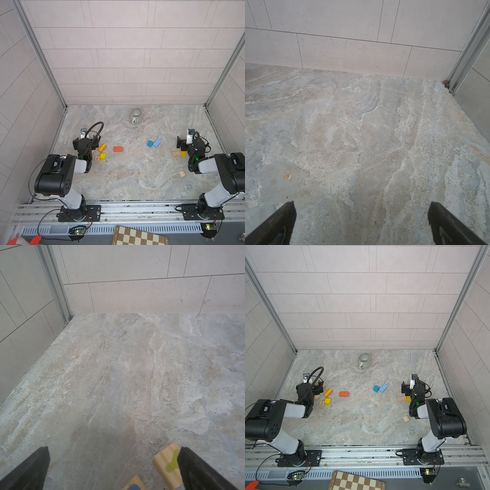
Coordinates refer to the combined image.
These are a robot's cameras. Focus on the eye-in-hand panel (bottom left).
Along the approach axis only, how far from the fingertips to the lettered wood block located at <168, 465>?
Around 2.6 cm forward.

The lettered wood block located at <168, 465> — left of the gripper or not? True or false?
False.

